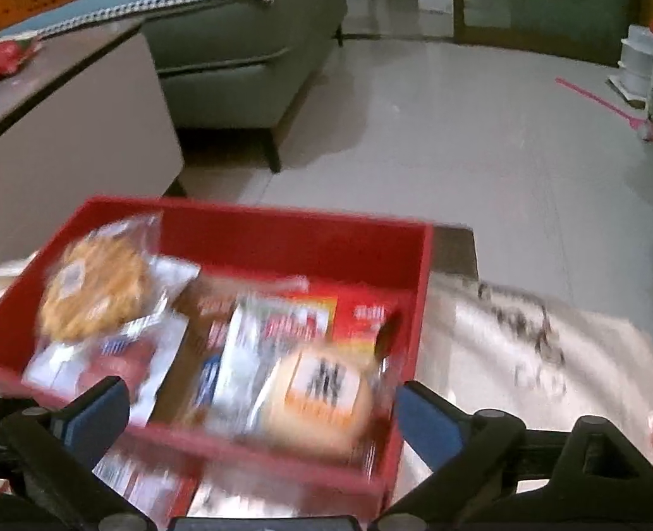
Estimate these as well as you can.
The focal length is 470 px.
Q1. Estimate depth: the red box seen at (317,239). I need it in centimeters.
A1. 33.9 cm.

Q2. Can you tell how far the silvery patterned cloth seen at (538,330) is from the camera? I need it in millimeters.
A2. 325 mm.

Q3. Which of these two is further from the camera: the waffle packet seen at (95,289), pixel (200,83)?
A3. Pixel (200,83).

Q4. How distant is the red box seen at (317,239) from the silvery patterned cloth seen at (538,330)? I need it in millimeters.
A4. 179 mm.

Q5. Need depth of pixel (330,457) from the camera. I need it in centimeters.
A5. 22.1 cm.

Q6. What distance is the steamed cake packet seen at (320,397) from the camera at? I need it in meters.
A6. 0.224 m.

